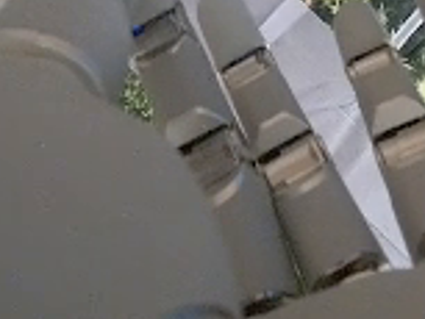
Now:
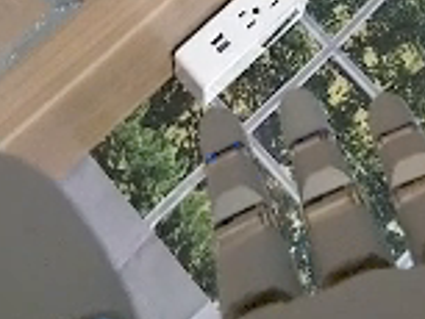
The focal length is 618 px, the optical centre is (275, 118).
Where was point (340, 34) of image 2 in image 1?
out of view
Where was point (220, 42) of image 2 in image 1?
out of view
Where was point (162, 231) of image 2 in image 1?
out of view
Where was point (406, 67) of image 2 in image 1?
out of view
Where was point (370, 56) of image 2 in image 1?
out of view
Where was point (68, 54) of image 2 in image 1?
out of view
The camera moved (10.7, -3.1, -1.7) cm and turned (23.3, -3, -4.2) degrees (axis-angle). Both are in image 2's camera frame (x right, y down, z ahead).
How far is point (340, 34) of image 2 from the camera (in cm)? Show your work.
Same point in image 1: out of view, so can't triangulate
Depth ~ 66.0 cm
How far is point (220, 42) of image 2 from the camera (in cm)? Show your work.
Same point in image 1: out of view, so can't triangulate
Depth ~ 57.2 cm
